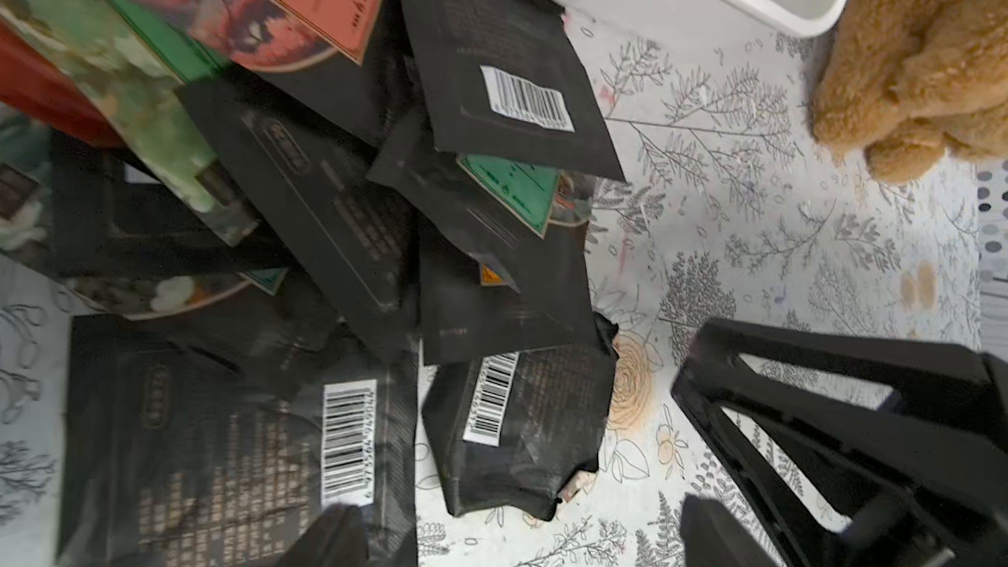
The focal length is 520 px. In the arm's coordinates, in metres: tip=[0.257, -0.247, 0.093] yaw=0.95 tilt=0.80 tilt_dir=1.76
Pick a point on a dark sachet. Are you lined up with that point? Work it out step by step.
Dark sachet: at (207, 465)
Spot straight below the gripper: (362, 421)
Gap right in the image ≈ -0.042 m
Gap up in the image ≈ -0.004 m
Image right, in the arm's axes = (cos(yaw), sin(yaw)) = (cos(0.95), sin(0.95)) = (0.582, 0.813)
Image up, in the arm's axes = (-sin(yaw), cos(yaw)) = (-0.813, 0.582)
Move = gap right × image right + gap up × image up = -0.042 × (0.582, 0.813) + (-0.004) × (-0.813, 0.582) = (-0.021, -0.036) m
Target = tip + move = (0.257, -0.247) + (-0.021, -0.036) = (0.236, -0.283) m
Distance to move = √((-0.021)² + (-0.036)²) = 0.042 m
Lined up (within 0.02 m)? 0.042 ≥ 0.02, so no
